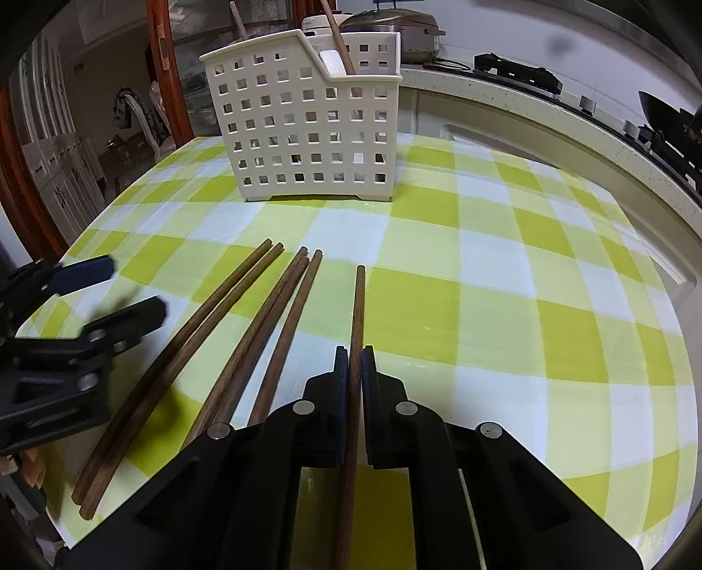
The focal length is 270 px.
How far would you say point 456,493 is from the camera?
4.5 cm

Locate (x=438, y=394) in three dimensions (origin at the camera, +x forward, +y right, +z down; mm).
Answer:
(119, 41, 50)

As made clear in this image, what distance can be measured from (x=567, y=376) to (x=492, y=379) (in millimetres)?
53

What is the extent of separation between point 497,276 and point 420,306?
62mm

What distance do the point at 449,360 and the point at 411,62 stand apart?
2.918 feet

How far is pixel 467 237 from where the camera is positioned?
7.49 inches

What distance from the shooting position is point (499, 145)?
0.39 m

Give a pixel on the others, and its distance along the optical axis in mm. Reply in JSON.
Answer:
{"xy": [228, 316], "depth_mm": 153}

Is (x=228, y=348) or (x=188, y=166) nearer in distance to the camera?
(x=228, y=348)

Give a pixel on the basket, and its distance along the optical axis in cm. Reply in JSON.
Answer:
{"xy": [306, 118], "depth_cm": 16.9}

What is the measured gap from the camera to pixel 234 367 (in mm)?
128

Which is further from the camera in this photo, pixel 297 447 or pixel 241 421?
pixel 241 421

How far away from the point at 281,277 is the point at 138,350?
0.376 ft

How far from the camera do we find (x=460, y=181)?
0.818 ft

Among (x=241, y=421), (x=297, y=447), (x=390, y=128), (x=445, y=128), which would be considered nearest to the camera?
(x=297, y=447)

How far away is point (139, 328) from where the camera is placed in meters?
0.10

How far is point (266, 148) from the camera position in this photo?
0.19 meters

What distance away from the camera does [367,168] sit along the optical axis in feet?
0.65

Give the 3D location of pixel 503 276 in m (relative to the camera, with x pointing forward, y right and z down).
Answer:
(0.165, 0.102, -0.010)
